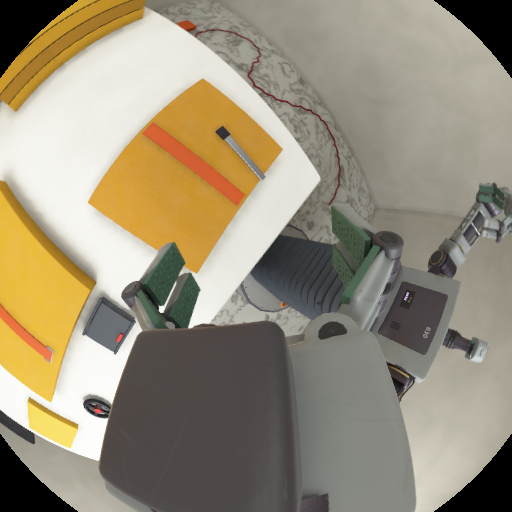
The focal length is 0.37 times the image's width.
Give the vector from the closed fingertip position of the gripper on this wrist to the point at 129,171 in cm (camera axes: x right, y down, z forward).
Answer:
(-25.9, -17.0, 15.9)

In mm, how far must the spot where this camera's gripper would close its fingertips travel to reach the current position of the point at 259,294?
1029

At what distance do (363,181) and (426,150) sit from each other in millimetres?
940

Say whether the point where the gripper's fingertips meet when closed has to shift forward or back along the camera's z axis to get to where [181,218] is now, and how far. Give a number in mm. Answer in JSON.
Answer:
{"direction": "forward", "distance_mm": 237}

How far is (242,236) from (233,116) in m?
0.318

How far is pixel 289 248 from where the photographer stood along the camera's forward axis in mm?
905

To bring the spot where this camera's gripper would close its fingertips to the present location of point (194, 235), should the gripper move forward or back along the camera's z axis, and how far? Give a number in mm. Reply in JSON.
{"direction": "forward", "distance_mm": 259}

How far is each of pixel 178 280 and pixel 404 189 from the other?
2.395 meters

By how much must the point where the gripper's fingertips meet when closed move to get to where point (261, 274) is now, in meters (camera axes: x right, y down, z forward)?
(0.028, 0.099, 0.841)

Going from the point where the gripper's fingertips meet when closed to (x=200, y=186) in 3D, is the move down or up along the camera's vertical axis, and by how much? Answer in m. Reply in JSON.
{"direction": "up", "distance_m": 0.150}

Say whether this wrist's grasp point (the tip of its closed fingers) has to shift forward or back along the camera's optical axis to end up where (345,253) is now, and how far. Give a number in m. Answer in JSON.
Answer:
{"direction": "back", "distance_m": 0.019}

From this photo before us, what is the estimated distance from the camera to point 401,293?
1.652 ft

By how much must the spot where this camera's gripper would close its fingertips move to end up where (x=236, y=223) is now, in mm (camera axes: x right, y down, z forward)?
(-51, -82, 345)

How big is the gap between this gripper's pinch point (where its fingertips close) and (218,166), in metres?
0.333

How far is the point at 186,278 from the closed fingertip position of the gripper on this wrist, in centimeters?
5.9

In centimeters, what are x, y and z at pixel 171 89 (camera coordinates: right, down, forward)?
(-21.5, -42.4, 30.9)

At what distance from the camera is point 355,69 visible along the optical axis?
855 mm

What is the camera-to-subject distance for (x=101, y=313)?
1.063 feet

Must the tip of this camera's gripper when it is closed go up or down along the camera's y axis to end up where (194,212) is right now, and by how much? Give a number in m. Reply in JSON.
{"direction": "up", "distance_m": 0.092}

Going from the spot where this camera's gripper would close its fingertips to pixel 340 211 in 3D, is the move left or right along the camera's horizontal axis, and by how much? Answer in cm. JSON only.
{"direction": "right", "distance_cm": 5.1}
